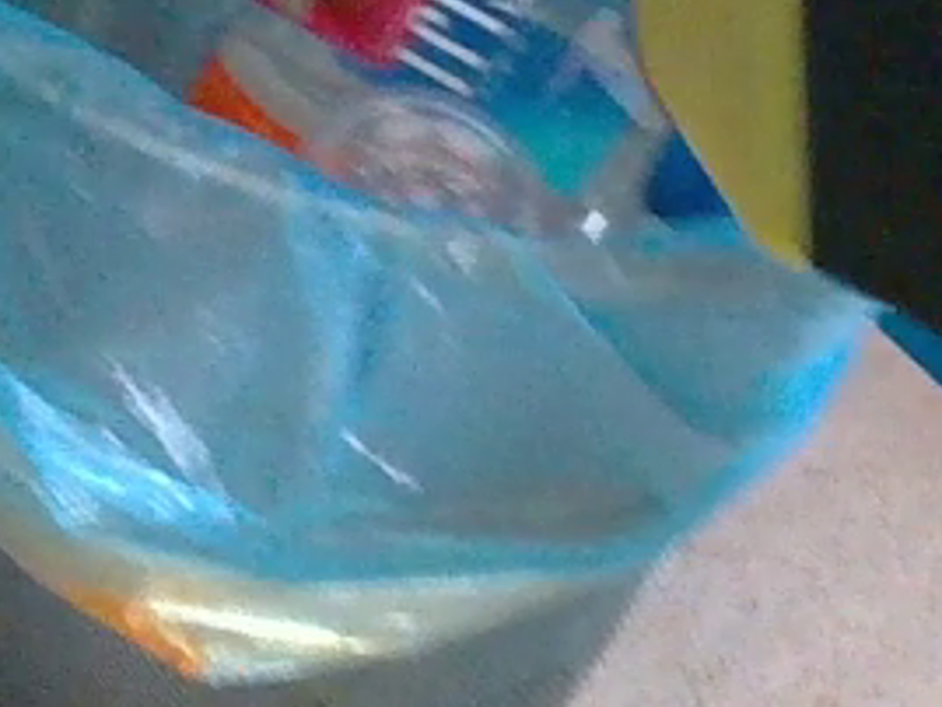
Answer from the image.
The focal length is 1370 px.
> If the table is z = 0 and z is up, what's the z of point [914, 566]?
0 millimeters.
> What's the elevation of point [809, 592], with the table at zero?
0 millimeters.
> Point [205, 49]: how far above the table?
169 millimeters.
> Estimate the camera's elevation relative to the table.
414 millimeters.
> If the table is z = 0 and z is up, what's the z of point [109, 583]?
218 millimeters.
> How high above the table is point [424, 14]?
229 millimeters.
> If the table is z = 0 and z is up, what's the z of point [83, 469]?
234 millimeters.
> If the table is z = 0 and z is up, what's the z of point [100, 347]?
249 millimeters.
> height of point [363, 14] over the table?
221 millimeters.
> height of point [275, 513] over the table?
230 millimeters.
